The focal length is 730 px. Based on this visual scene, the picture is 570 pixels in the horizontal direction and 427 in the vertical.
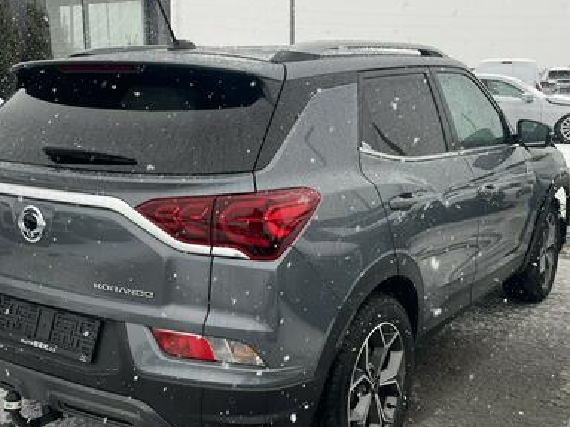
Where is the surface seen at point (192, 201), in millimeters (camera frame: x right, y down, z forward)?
(-292, -37, 2288)

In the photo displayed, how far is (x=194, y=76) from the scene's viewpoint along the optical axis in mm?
2543

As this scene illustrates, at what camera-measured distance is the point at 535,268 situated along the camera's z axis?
17.0 ft

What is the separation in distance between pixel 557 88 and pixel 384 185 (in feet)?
86.5

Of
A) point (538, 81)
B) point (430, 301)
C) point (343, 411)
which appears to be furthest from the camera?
point (538, 81)

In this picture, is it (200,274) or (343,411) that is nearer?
(200,274)

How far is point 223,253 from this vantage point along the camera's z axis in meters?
2.29

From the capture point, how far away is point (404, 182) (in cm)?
308

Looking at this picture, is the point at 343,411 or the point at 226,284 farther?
the point at 343,411

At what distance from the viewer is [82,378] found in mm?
2464

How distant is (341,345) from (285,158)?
735 millimetres

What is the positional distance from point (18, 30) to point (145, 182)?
16.1m

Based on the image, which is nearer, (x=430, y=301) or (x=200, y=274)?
(x=200, y=274)

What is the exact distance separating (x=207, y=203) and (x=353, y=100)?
930 mm

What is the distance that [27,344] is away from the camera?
2.59 m

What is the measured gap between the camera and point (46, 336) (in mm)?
2541

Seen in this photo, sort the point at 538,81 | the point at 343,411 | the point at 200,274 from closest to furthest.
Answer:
the point at 200,274
the point at 343,411
the point at 538,81

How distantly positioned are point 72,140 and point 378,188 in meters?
1.18

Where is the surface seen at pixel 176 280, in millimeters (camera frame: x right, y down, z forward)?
(-347, 214, 2298)

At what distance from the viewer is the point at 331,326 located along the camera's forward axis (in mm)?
2567

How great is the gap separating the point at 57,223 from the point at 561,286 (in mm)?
4613

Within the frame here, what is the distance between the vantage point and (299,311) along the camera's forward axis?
95.5 inches

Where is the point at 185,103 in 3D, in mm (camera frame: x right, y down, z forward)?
(-345, -378, 2519)
